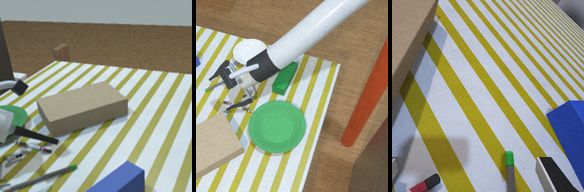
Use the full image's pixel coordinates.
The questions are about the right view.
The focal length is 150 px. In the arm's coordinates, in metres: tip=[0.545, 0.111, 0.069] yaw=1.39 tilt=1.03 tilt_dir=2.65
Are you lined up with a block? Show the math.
Block: pixel (583, 143)
Going straight down, the gripper lands at: (449, 173)
Offset right in the picture ~ 0.158 m
Offset up in the picture ~ 0.040 m
Picture right, in the arm's axes = (cos(yaw), sin(yaw)) = (cos(1.39), sin(1.39)) = (0.180, 0.984)
Picture up, in the arm's axes = (-sin(yaw), cos(yaw)) = (-0.984, 0.180)
Move = offset right * picture right + offset up * picture up = 0.158 * (0.180, 0.984) + 0.040 * (-0.984, 0.180) = (-0.011, 0.163) m
Target = tip + move = (0.545, 0.111) + (-0.011, 0.163) = (0.534, 0.274) m
Length of the move = sqrt((-0.011)**2 + 0.163**2) = 0.163 m
Lined up (within 0.02 m)? 0.163 >= 0.02, so no
